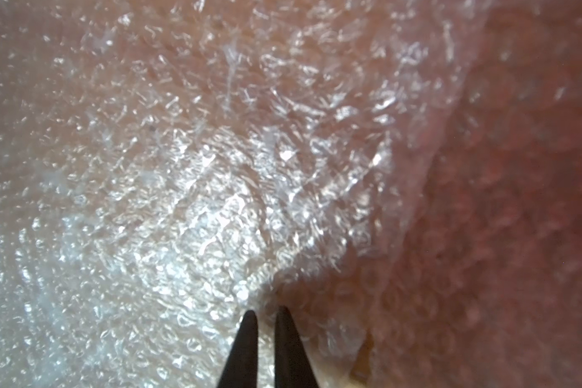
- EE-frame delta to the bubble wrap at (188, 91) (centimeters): left 3, up 7, forward 3
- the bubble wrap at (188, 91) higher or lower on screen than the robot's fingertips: higher
